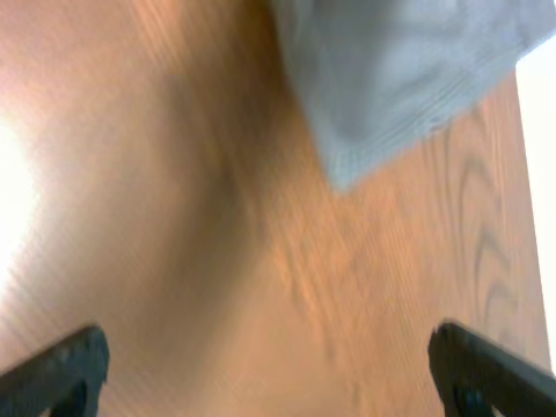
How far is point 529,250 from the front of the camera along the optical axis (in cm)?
53.8

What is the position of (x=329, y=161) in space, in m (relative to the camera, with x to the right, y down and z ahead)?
(0.041, -0.038, 0.306)

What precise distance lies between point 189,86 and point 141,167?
0.065 meters

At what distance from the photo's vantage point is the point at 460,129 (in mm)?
402

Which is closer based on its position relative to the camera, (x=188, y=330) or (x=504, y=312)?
(x=188, y=330)

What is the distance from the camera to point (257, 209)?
310 millimetres

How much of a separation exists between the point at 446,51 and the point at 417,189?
0.138 m

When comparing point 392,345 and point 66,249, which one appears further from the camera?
point 392,345

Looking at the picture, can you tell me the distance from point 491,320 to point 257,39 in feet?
1.657

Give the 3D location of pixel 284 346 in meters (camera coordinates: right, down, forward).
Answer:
(0.006, 0.134, 0.364)

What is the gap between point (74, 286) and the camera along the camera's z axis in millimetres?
256

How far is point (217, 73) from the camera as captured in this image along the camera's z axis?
265 mm

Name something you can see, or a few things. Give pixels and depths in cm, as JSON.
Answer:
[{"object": "grey shorts", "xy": [404, 70], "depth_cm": 30.2}]

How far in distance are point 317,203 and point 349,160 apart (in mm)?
50

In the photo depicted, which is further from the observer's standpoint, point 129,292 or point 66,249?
point 129,292

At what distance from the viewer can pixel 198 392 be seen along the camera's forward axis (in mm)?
329

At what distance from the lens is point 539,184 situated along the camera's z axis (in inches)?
18.58

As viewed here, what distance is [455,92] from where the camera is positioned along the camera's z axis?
325 millimetres
